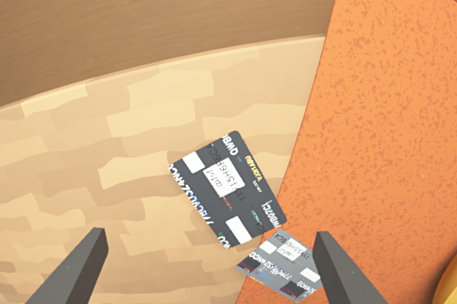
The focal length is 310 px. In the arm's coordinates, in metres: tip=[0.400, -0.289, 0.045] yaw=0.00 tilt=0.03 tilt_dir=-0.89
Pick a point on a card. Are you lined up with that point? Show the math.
Card: at (228, 190)
Going straight down, the gripper lands at: (209, 156)
Offset right in the picture ~ 0.014 m
Offset up in the picture ~ -0.026 m
Picture right, in the arm's axes = (cos(yaw), sin(yaw)) = (cos(0.00), sin(0.00)) = (1.000, 0.000)
Picture up, in the arm's axes = (-sin(yaw), cos(yaw)) = (0.000, 1.000)
Move = offset right * picture right + offset up * picture up = 0.014 * (1.000, 0.000) + (-0.026) * (0.000, 1.000) = (0.014, -0.026) m
Target = tip + move = (0.400, -0.289) + (0.014, -0.026) = (0.414, -0.315) m
Length of the move = sqrt(0.014**2 + (-0.026)**2) = 0.030 m
Lined up (within 0.02 m)? 0.030 >= 0.02, so no
